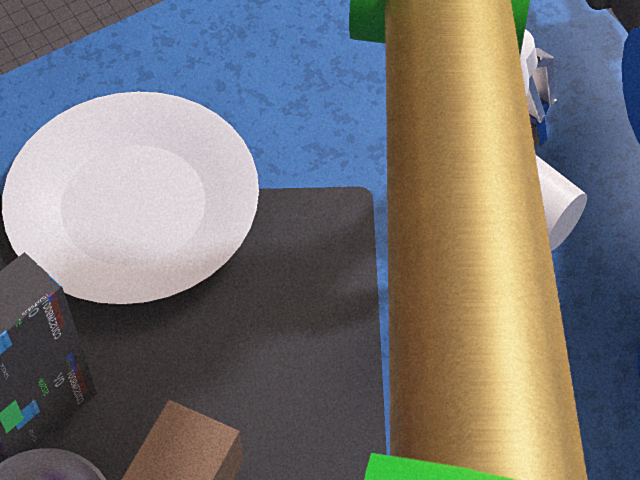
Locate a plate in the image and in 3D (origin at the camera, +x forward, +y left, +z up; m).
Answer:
(131, 197), at (1.164, 0.159, 0.036)

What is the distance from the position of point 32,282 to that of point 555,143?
0.492m

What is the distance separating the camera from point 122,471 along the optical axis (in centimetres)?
103.7

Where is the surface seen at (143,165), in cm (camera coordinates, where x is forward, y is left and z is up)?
(118.2, 15.1, 6.4)

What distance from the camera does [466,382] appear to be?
0.463 meters

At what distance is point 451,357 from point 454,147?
4.90 inches

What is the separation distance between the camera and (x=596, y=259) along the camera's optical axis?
44.64 inches

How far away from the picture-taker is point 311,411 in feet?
3.485

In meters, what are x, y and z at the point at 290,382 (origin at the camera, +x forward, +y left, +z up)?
(1.076, 0.023, -0.111)

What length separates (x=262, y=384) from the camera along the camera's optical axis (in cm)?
107.5

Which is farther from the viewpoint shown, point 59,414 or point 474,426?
point 59,414

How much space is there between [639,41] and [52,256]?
49.3 cm

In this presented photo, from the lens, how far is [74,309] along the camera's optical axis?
3.647 feet

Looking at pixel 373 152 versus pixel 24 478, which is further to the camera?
pixel 373 152

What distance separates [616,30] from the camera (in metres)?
1.265

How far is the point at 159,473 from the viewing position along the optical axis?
97.5 centimetres

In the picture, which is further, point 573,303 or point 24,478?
point 573,303

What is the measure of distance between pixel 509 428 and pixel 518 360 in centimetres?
3.4
